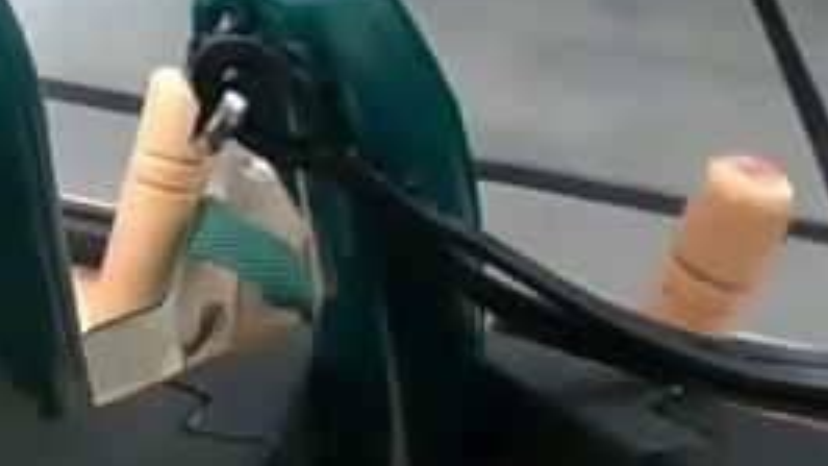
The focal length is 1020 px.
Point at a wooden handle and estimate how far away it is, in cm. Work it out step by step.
Pixel: (713, 261)
Opposite edges: (679, 226), (767, 265)
Span in the image = sqrt((767 - 679)**2 + (265 - 226)**2) = 96 px
Real span ~ 1.7 cm
Depth = focal length * real span / span in the image = 1020 * 1.7 / 96 = 18.1 cm
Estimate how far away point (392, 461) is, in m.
0.093
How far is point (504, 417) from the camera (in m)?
0.086
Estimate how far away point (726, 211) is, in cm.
18.4
